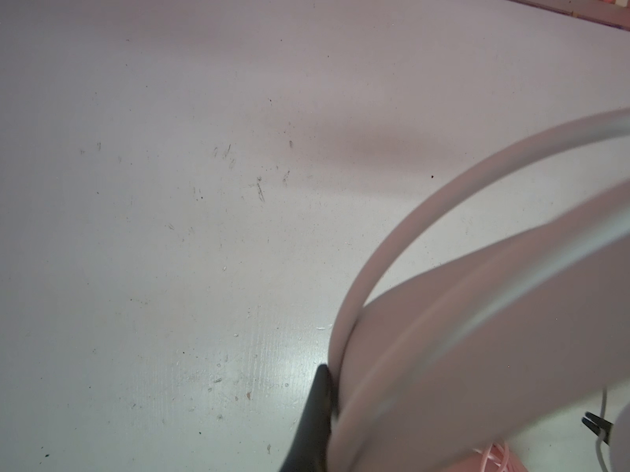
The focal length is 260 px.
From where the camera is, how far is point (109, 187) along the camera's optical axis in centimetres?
24.9

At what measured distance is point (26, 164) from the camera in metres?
0.241

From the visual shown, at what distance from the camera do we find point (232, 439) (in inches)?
11.41

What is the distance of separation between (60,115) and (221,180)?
13.5cm

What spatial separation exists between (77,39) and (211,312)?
9.64 inches

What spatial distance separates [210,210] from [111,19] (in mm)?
166

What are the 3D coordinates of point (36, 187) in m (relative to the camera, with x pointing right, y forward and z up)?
(-0.235, 0.244, 0.039)

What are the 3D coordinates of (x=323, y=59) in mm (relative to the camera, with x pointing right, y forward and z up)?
(8, 252, 159)

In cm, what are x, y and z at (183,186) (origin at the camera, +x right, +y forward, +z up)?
(-12.0, 25.5, 4.3)

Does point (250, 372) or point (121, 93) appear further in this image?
point (250, 372)

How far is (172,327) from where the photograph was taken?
0.269 metres

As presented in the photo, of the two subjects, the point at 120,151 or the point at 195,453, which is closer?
the point at 120,151

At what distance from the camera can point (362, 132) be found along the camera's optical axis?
26.4 centimetres

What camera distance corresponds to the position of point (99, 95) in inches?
9.42

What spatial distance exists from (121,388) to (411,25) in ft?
1.437

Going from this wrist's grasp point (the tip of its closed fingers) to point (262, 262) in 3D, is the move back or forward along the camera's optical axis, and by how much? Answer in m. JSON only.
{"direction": "forward", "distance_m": 0.175}

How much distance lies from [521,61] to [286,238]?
0.311 metres

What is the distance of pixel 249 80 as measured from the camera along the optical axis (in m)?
0.248

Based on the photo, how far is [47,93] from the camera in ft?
0.774

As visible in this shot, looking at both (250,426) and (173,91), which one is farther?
(250,426)

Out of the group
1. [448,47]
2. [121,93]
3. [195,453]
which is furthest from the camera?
[195,453]

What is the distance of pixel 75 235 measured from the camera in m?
0.251

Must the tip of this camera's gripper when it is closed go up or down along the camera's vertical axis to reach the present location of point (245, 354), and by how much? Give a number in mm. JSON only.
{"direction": "down", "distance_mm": 64}

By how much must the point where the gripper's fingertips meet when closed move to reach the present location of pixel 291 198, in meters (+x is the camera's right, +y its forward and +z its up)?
(-0.029, 0.170, 0.085)

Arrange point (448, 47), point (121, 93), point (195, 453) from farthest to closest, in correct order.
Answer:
point (195, 453)
point (448, 47)
point (121, 93)

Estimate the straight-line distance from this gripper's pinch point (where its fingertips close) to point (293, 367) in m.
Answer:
0.210

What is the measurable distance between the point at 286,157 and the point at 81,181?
0.178m
